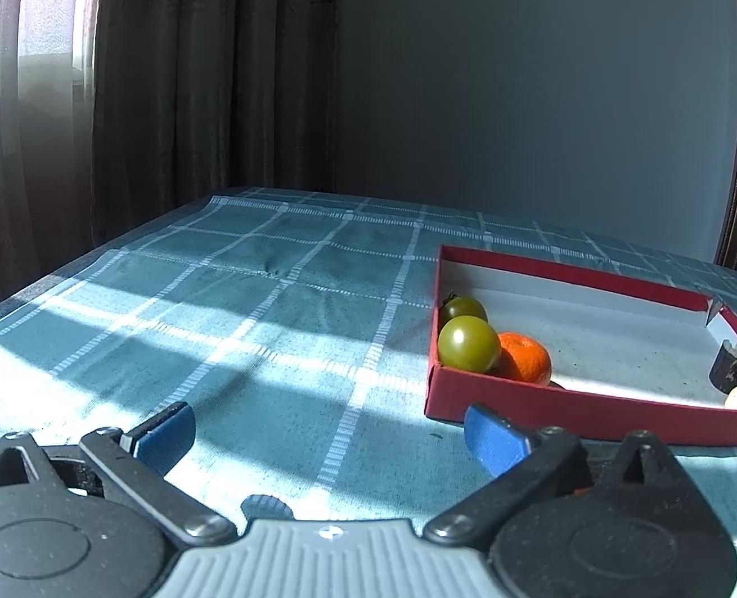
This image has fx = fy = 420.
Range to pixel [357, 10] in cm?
109.0
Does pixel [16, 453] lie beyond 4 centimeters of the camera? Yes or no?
Yes.
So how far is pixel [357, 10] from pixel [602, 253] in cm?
106.6
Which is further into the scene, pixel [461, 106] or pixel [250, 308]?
pixel [461, 106]
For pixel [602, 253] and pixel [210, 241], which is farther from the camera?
pixel [602, 253]
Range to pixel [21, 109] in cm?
47.4
